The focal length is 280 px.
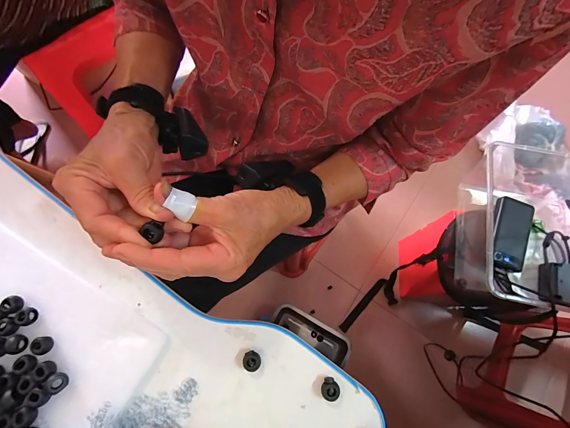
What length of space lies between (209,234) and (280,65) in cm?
18.7

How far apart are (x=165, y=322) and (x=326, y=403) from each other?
0.18 m

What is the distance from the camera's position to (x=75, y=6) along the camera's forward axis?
62.2 centimetres

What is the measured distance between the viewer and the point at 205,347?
295mm

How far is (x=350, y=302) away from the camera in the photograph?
0.93m

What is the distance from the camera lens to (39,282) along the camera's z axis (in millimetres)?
314

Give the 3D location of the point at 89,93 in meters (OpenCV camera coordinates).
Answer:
(-0.797, -0.491, 1.160)

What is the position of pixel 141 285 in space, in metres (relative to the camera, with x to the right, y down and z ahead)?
(-0.158, 0.079, 0.313)

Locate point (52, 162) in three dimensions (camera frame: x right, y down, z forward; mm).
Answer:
(-917, -202, 1120)

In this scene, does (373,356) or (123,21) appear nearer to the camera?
(123,21)

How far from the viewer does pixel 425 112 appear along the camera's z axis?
26.0cm

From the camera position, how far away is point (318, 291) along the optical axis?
94.1 cm

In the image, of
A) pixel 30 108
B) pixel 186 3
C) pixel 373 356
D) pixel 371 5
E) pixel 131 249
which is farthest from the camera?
pixel 30 108

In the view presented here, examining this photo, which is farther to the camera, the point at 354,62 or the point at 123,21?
the point at 123,21

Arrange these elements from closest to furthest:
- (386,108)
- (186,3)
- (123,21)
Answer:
1. (386,108)
2. (186,3)
3. (123,21)

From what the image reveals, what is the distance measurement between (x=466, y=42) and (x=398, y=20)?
0.143ft

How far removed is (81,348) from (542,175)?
1370 millimetres

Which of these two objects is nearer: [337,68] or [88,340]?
[337,68]

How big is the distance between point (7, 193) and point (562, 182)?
1.46 meters

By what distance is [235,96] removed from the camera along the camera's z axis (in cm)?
32.3

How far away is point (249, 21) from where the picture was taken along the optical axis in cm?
26.0

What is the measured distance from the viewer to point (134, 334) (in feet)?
0.96

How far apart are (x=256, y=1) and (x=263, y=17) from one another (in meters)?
0.01
